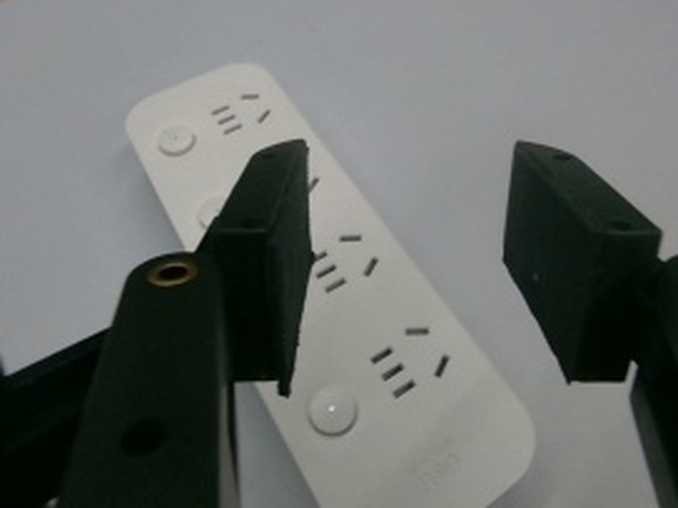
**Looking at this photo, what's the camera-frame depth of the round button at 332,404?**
165 millimeters.

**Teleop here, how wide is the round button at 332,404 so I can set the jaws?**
14 millimeters.

